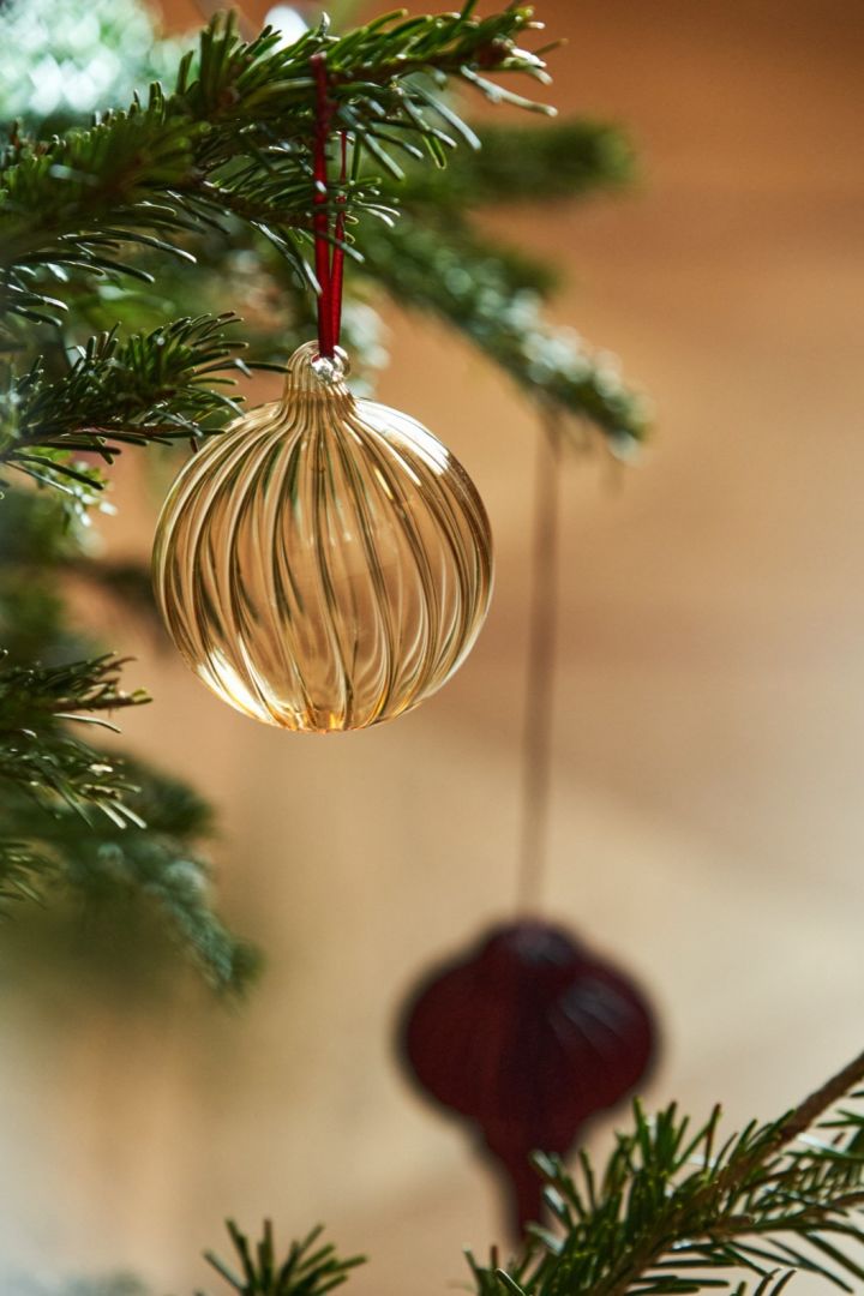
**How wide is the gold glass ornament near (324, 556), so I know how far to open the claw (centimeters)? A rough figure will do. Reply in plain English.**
The true width of the gold glass ornament near (324, 556) is 8cm.

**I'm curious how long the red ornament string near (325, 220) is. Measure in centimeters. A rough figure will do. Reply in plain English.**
The span of the red ornament string near (325, 220) along its longest direction is 6cm.

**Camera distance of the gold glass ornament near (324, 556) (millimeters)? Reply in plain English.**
The depth of the gold glass ornament near (324, 556) is 448mm.

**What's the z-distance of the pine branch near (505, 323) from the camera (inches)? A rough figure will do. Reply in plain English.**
The estimated depth of the pine branch near (505, 323) from the camera is 25in.

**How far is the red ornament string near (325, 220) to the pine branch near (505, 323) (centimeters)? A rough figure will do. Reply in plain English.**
distance from the red ornament string near (325, 220) to the pine branch near (505, 323) is roughly 24cm

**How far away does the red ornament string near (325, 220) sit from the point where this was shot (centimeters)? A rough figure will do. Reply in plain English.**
Relative to the camera, the red ornament string near (325, 220) sits at a depth of 41cm.

